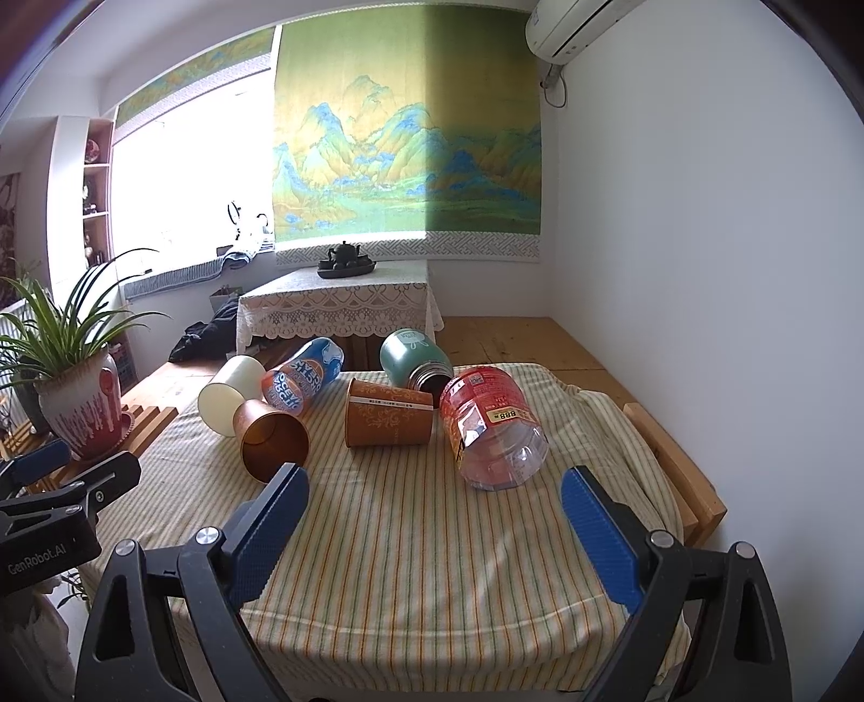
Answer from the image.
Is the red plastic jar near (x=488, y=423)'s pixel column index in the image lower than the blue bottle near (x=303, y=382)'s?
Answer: No
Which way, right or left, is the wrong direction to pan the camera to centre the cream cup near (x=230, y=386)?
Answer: Right
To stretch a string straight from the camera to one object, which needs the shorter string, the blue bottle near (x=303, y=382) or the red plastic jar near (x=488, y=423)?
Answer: The red plastic jar
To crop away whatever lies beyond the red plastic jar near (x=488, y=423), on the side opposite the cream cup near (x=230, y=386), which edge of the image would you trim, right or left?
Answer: Right
